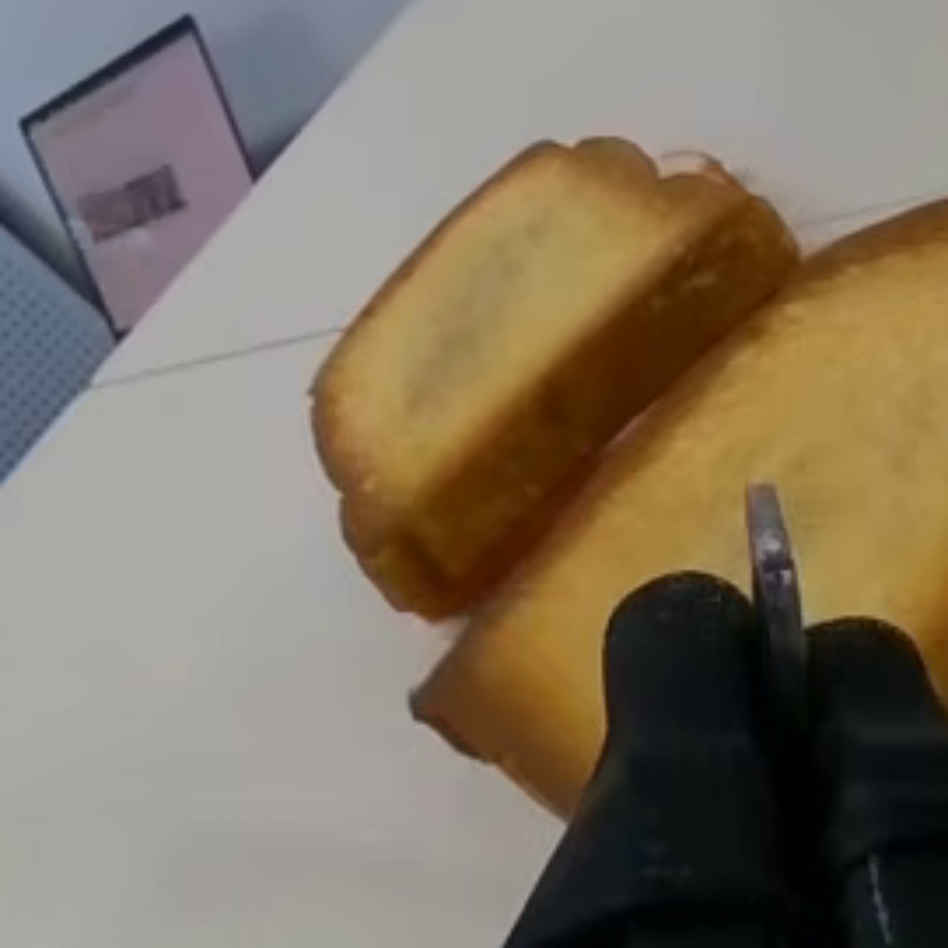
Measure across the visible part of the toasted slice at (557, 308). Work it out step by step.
Physical size ≈ 10.8 cm
Edge pixels: (343, 531), (688, 173)
Size in the image = √((688 − 343)² + (531 − 173)²) = 497 px
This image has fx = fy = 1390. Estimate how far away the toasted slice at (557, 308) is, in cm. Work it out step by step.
Distance from the camera = focal length × physical size / size in the image = 1390 × 10.8 / 497 = 30.2 cm
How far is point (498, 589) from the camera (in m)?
0.271
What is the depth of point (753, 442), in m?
0.245
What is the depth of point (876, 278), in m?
0.257
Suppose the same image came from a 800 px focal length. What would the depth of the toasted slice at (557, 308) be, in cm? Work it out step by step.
Distance from the camera = focal length × physical size / size in the image = 800 × 10.8 / 497 = 17.4 cm
